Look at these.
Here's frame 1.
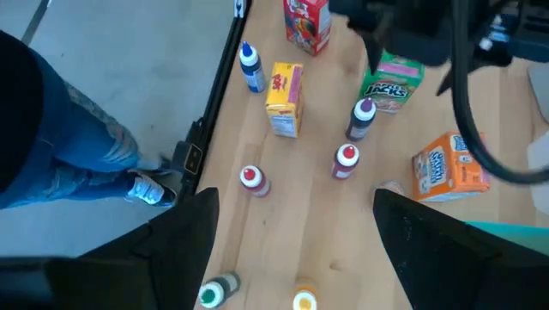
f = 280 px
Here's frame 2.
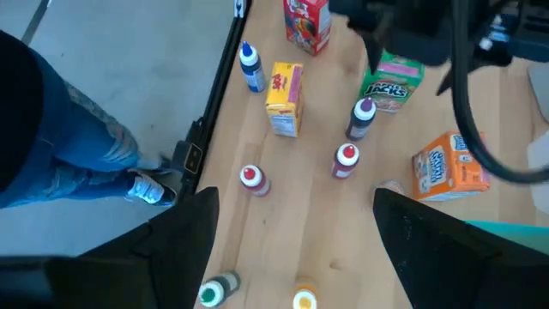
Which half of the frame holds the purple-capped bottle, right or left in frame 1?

right

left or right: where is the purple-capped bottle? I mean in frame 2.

right

